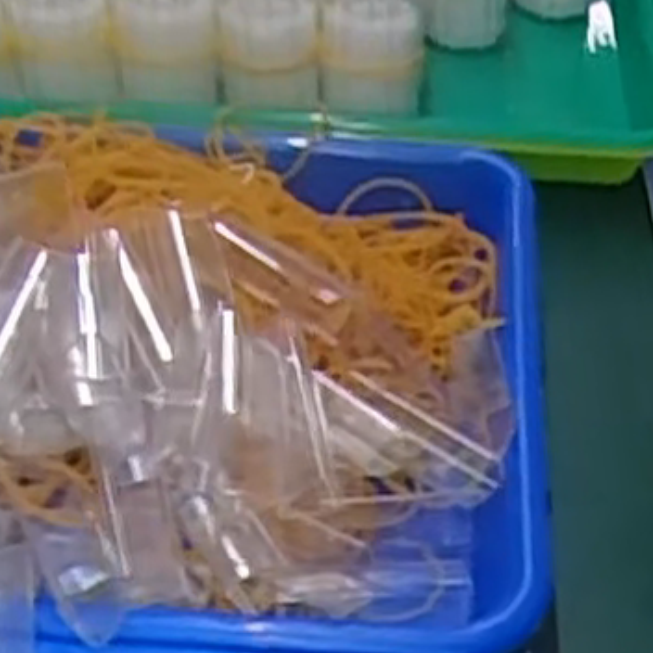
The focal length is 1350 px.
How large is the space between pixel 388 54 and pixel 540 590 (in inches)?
10.90

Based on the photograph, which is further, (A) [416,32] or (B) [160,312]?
(A) [416,32]

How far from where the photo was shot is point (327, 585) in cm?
35.9

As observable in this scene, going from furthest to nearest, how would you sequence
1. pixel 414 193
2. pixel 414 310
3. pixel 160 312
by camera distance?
1. pixel 414 193
2. pixel 414 310
3. pixel 160 312

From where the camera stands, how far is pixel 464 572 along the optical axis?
37.4cm

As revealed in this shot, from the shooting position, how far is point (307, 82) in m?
0.558

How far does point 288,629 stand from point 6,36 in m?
0.303

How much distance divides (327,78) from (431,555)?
0.811 ft

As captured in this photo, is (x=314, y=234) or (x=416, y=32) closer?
(x=314, y=234)

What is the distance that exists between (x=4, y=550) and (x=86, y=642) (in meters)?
0.038

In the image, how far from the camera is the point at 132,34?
1.805 feet

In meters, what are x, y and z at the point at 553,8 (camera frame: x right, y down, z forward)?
(0.113, -0.157, 0.684)

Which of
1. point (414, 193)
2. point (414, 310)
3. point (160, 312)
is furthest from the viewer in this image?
point (414, 193)

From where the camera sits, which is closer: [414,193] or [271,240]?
[271,240]

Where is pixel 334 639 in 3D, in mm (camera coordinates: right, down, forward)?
(2, 81, 344)

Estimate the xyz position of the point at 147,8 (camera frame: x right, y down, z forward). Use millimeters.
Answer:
(-70, -124, 550)

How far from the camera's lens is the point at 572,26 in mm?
666

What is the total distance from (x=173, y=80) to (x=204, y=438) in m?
0.206

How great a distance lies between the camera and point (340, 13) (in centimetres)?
55.5

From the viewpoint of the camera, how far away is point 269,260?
0.424 meters

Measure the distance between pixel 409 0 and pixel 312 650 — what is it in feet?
1.019

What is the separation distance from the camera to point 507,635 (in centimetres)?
34.5

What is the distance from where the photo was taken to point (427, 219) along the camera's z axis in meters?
0.511
